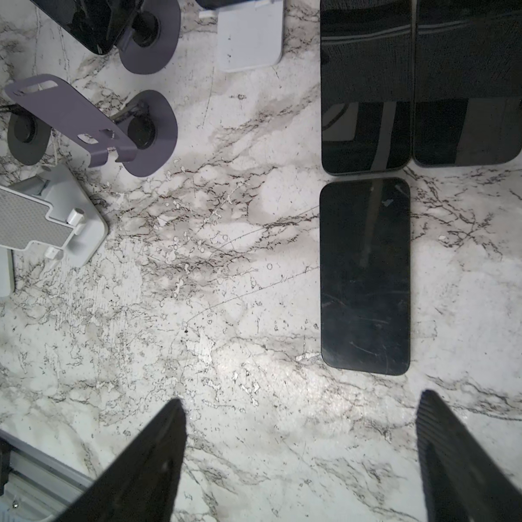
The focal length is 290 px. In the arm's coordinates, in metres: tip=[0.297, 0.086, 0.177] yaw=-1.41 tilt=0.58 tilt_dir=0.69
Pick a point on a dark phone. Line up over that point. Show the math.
Dark phone: at (97, 20)
Spot straight below the gripper: (340, 319)
Error right in the picture ≈ -0.194 m
Error up in the picture ≈ 0.239 m
Picture right, in the arm's axes = (cos(yaw), sin(yaw)) = (cos(-1.41), sin(-1.41)) = (0.160, -0.987)
Picture up, in the arm's axes = (-sin(yaw), cos(yaw)) = (0.987, 0.160)
Move = error right × picture right + error up × picture up = -0.194 × (0.160, -0.987) + 0.239 × (0.987, 0.160) = (0.205, 0.230) m
Goal = tip + move = (0.297, 0.086) + (0.205, 0.230) = (0.502, 0.316) m
Length of the move = √(0.205² + 0.230²) = 0.308 m
Lined up before moving (within 0.02 m)? 0.308 ≥ 0.02, so no
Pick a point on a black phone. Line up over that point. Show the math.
Black phone: at (471, 35)
Spot straight below the gripper: (340, 319)
Error right in the picture ≈ 0.097 m
Error up in the picture ≈ 0.197 m
Picture right, in the arm's axes = (cos(yaw), sin(yaw)) = (cos(-1.41), sin(-1.41)) = (0.160, -0.987)
Picture up, in the arm's axes = (-sin(yaw), cos(yaw)) = (0.987, 0.160)
Move = error right × picture right + error up × picture up = 0.097 × (0.160, -0.987) + 0.197 × (0.987, 0.160) = (0.210, -0.064) m
Goal = tip + move = (0.297, 0.086) + (0.210, -0.064) = (0.507, 0.022) m
Length of the move = √(0.210² + (-0.064)²) = 0.220 m
Lined up before moving (within 0.02 m)? 0.220 ≥ 0.02, so no
